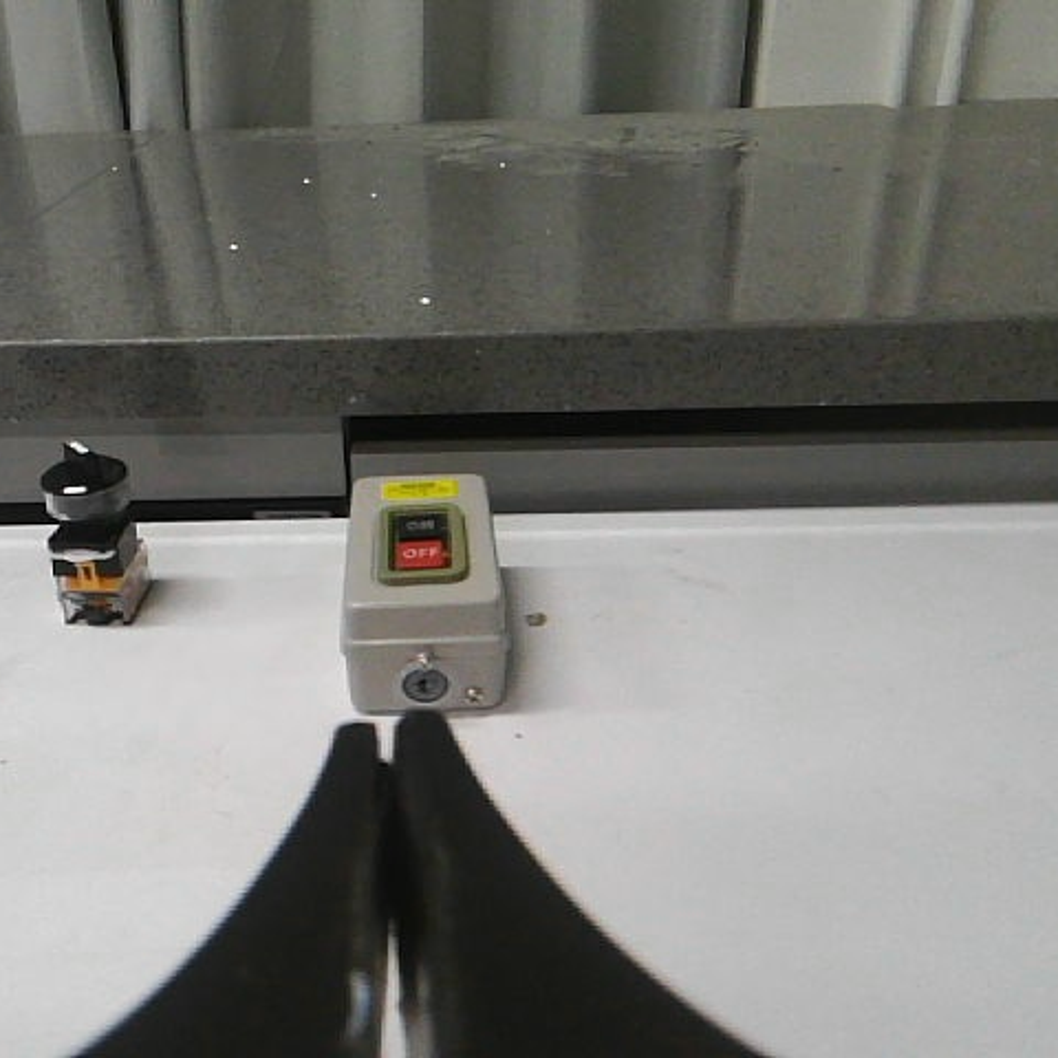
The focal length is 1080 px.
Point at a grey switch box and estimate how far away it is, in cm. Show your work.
Location: (424, 638)
Endpoints: (345, 596), (504, 590)
Size in pixels = sqrt((504 - 345)^2 + (596 - 590)^2) = 159 px
Physical size ≈ 5.6 cm
Distance from the camera = focal length * physical size / size in pixels = 1080 * 5.6 / 159 = 38.0 cm
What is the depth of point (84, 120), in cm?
102.0
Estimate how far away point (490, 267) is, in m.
0.576
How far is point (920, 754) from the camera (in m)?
0.371
